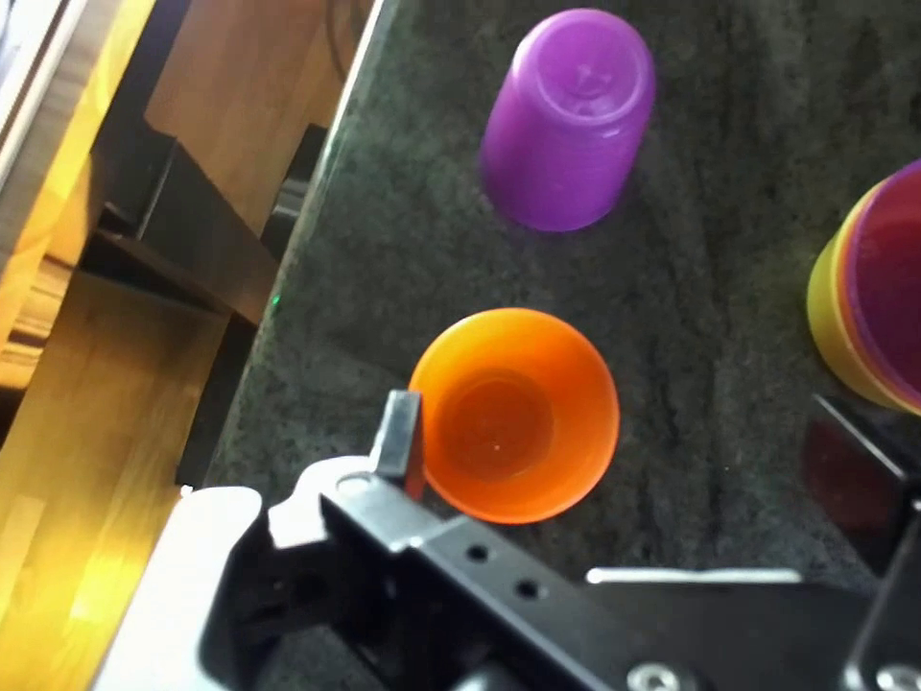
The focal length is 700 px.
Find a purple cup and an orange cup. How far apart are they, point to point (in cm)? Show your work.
Purple cup: pixel (573, 107), depth ≈ 27.4 cm
Orange cup: pixel (513, 382), depth ≈ 33.6 cm
Difference in the image plane ≈ 11.2 cm
Depth difference = 33.6 − 27.4 = 6.2 cm
Straight-line distance = √(difference in the image plane² + depth difference²) = √(11.2² + 6.2²) = 12.8 cm
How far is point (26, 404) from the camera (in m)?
1.232
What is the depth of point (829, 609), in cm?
9.1
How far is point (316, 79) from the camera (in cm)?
132.0
